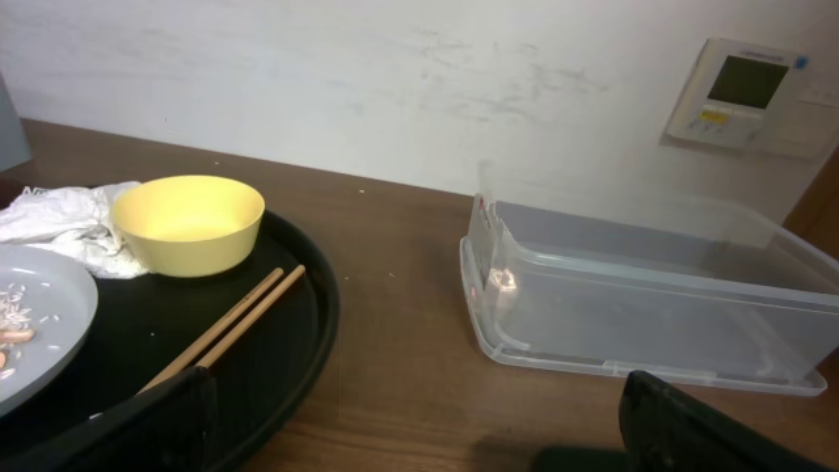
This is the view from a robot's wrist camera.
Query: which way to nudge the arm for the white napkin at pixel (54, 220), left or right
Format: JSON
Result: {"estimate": "left"}
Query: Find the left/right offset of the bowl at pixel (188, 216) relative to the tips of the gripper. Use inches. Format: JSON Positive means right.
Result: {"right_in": -8.8}
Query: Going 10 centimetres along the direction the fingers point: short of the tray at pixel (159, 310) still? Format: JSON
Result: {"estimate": true}
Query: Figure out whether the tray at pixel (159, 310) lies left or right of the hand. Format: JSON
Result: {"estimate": "left"}
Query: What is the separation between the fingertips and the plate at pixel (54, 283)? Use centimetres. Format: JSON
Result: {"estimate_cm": 35.0}
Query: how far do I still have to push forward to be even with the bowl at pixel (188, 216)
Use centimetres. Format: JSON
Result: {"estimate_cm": 30.7}
